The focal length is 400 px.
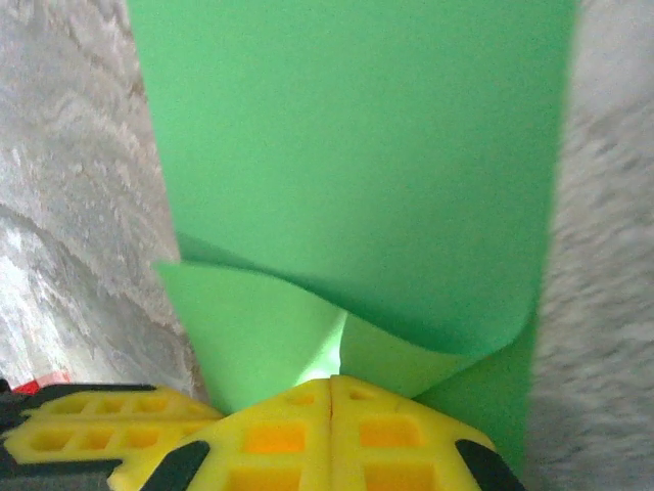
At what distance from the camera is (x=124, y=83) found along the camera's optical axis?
0.394ft

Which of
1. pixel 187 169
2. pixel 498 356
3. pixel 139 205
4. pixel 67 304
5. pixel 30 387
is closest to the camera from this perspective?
pixel 498 356

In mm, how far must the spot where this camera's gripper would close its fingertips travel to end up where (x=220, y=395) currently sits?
55

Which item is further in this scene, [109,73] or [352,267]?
[109,73]

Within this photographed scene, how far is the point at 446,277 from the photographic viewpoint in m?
0.068

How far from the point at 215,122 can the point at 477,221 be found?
6.7cm

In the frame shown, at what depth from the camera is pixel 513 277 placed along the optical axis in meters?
0.061

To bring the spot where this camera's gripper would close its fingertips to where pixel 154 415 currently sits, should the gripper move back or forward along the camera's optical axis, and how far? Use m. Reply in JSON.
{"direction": "forward", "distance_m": 0.036}

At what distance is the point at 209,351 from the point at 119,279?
64 millimetres

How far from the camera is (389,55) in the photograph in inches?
2.53

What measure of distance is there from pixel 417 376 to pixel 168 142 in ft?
0.297

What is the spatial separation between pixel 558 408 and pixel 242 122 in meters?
0.082

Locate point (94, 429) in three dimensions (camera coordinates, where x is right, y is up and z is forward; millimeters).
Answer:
(-70, -55, 118)

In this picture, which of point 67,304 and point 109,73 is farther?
point 67,304

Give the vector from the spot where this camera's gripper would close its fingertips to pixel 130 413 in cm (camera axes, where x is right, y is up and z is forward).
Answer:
(-6.6, -1.9, 3.6)

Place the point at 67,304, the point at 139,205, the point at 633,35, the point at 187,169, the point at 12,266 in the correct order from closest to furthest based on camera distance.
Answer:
the point at 633,35 → the point at 187,169 → the point at 139,205 → the point at 67,304 → the point at 12,266

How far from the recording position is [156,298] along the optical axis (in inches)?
5.75

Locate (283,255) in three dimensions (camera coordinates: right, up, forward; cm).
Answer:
(-1.0, -0.2, 9.4)

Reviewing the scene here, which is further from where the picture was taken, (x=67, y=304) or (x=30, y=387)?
(x=30, y=387)

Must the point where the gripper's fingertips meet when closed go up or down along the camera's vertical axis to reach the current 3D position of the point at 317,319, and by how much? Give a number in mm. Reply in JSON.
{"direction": "up", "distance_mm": 19}

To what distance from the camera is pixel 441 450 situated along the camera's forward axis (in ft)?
0.196

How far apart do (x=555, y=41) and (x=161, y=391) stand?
15.2cm

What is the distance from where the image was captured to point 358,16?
0.066 metres

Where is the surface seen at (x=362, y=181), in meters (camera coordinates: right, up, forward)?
(0.006, 0.012, 0.074)

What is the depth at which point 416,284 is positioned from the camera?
0.238ft

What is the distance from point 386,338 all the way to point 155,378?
5.10 inches

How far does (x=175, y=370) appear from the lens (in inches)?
6.01
